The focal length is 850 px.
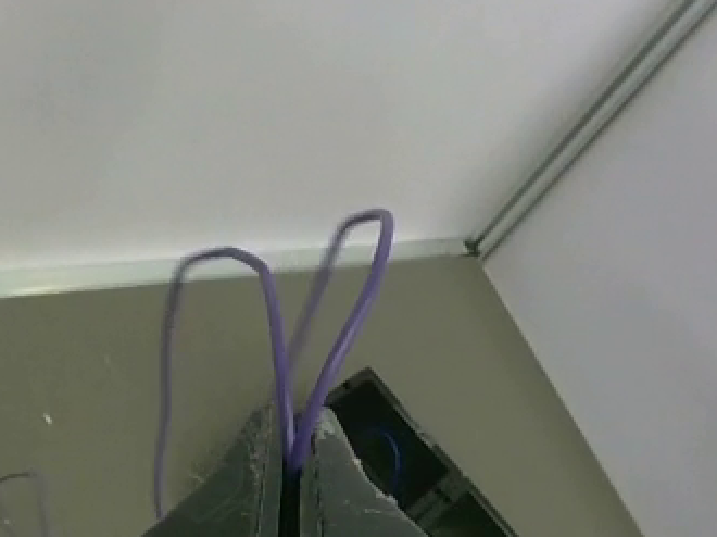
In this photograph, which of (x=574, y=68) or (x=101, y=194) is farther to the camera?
(x=574, y=68)

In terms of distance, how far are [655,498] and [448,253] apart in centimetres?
35.0

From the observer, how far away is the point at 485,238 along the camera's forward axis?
1.055 metres

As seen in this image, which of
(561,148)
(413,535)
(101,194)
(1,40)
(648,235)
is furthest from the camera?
(561,148)

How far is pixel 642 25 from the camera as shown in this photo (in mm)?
862

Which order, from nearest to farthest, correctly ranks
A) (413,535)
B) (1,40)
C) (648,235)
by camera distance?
(413,535), (1,40), (648,235)

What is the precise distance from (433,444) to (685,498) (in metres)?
0.331

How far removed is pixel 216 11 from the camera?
0.606 meters

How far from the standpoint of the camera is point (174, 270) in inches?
31.49

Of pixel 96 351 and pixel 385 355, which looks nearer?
pixel 96 351

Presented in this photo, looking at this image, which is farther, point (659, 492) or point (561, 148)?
point (561, 148)

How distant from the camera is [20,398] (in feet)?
2.109

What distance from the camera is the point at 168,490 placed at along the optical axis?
0.654 metres

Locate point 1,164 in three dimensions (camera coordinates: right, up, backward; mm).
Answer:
(-270, 79, -625)

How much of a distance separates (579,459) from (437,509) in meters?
0.282

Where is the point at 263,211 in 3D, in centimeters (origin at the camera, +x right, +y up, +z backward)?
(-9.3, 5.4, -82.9)

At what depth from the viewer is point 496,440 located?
859mm

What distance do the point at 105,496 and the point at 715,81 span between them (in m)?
0.668

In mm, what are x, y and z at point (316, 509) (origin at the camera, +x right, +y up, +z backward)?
(-5, -28, -95)

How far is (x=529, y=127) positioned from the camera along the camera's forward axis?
92.0 centimetres

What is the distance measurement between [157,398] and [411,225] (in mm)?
391

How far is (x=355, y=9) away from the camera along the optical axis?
2.187 ft

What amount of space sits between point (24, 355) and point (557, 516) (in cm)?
52.2
